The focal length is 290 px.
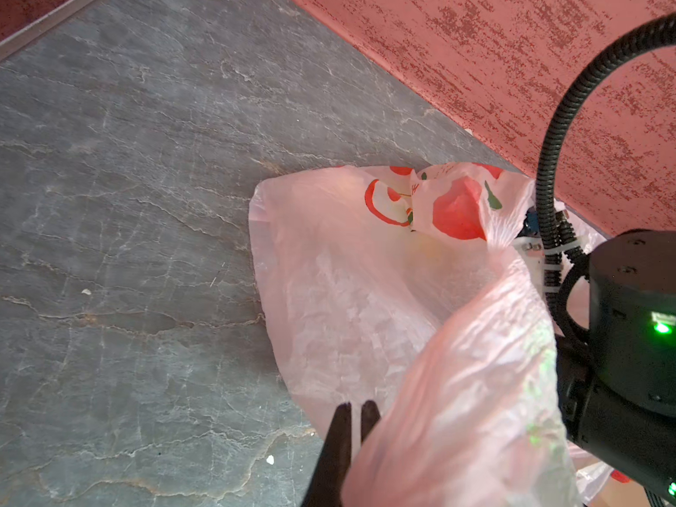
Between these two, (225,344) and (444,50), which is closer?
(225,344)

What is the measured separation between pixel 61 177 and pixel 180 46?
0.660ft

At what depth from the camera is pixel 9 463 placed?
0.643 feet

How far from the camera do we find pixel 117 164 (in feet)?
0.931

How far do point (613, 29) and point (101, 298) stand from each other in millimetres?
696

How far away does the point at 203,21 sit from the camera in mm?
388

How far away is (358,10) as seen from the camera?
48.9 cm

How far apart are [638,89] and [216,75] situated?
646 millimetres

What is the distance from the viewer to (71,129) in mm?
279

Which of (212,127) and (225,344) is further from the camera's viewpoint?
(212,127)

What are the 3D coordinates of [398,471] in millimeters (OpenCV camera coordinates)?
(15, 50, 72)

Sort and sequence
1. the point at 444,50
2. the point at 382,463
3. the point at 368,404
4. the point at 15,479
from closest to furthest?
1. the point at 382,463
2. the point at 368,404
3. the point at 15,479
4. the point at 444,50

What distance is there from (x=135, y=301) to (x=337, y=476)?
0.813 ft

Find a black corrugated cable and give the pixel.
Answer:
[547, 180]

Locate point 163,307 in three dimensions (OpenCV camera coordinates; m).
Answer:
(-0.145, 0.043, 0.258)

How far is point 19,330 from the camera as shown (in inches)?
8.63

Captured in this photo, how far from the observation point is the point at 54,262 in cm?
24.0

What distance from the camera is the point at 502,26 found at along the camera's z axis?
17.38 inches
